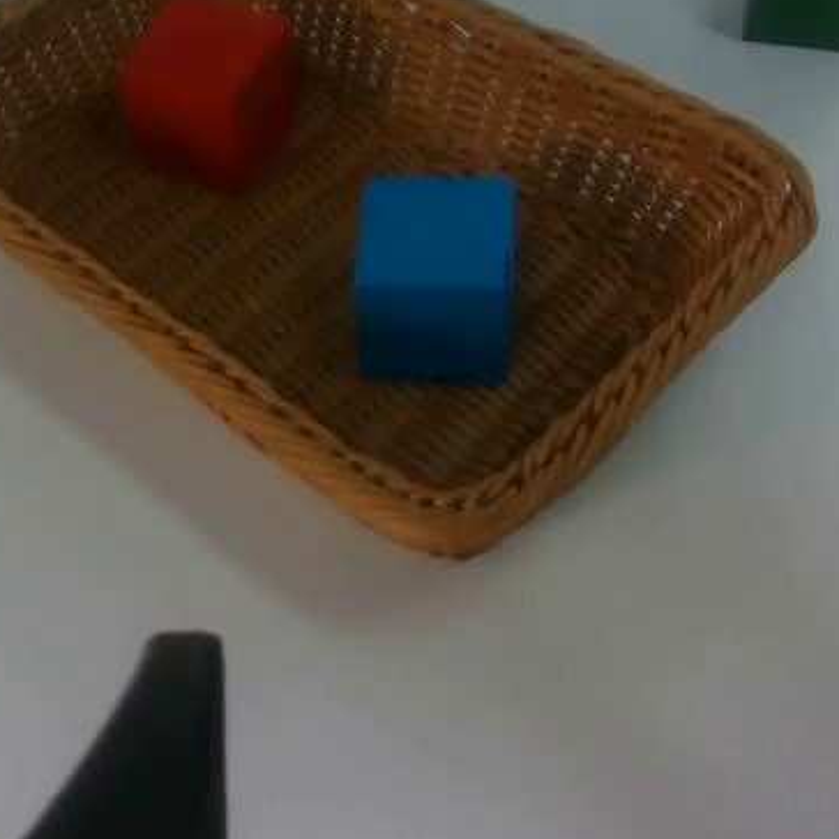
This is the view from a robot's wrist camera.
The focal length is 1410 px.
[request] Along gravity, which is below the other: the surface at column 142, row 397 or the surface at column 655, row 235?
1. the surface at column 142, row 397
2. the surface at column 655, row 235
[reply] 1
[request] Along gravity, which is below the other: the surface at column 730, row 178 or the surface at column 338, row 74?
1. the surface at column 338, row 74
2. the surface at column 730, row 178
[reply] 1
